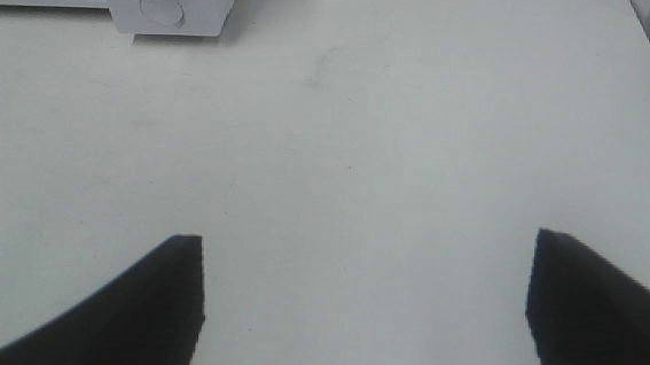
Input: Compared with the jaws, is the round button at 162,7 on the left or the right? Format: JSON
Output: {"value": "left"}
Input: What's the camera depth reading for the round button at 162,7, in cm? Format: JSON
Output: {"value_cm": 49.3}
